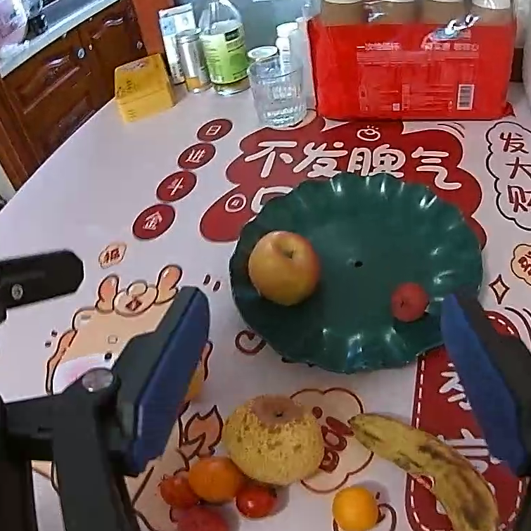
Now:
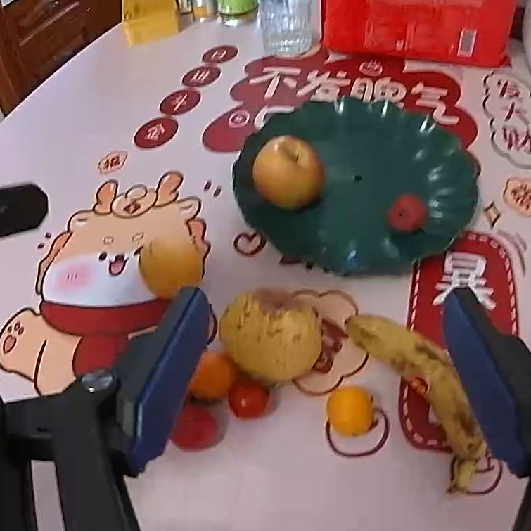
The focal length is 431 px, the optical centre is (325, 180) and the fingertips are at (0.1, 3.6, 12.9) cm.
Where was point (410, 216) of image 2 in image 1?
[412, 305]
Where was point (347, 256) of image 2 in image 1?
[348, 354]
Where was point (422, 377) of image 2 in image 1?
[427, 476]
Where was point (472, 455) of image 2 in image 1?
out of view
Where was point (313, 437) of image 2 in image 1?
out of view
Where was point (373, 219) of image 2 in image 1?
[374, 308]
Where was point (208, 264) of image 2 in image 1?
[210, 364]
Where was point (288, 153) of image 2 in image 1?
[282, 251]
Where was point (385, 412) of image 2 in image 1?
[392, 506]
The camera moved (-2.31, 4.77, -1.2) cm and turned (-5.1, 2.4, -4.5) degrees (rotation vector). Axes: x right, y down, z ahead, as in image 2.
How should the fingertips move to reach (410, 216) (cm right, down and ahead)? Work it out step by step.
In image 1: (412, 305)
Lens distortion: too large to triangulate
Depth ≈ 36.9 cm
Right of the camera ≈ 7.4 cm
Down from the camera ≈ 3.2 cm
From the fingertips = (right, down, depth) − fingertips = (7.4, 3.2, 36.9) − (0.1, 3.6, 12.9) = (7.3, -0.4, 24.0) cm
Between the fingers? no
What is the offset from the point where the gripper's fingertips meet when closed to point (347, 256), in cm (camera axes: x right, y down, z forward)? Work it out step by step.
In image 1: (348, 354)
Lens distortion: too large to triangulate
Depth ≈ 35.8 cm
Right of the camera = (x − centre x) × depth / focal length = (347 − 325) × 35.8 / 431 = 1.8 cm
Down from the camera = (y − centre y) × depth / focal length = (256 − 180) × 35.8 / 431 = 6.3 cm
From the fingertips = (right, down, depth) − fingertips = (1.8, 6.3, 35.8) − (0.1, 3.6, 12.9) = (1.7, 2.7, 22.9) cm
Between the fingers? no
